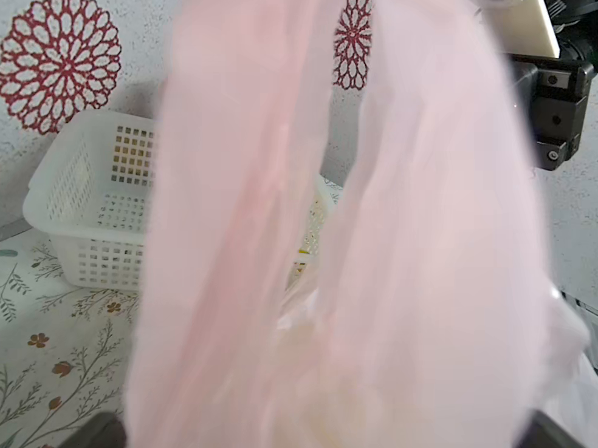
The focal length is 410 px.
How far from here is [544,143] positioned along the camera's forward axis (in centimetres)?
26.3

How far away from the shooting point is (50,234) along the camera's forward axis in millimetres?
397

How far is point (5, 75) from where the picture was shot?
0.45m

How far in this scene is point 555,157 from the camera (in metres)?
0.26

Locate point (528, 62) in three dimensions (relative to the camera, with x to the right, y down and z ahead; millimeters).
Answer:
(159, -105, 265)

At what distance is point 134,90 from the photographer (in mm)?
613

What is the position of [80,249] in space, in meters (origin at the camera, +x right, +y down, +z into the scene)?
(-0.211, 0.022, 0.417)

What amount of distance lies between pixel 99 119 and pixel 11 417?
344 mm

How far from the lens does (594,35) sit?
0.29 metres

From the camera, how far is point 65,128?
1.646 ft

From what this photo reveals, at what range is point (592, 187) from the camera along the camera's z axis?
2.352ft

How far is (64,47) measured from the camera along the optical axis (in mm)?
487

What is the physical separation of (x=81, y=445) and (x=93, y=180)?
0.54m

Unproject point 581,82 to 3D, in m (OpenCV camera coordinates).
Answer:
(0.178, -0.083, 0.238)

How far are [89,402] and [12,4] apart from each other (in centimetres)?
36.9
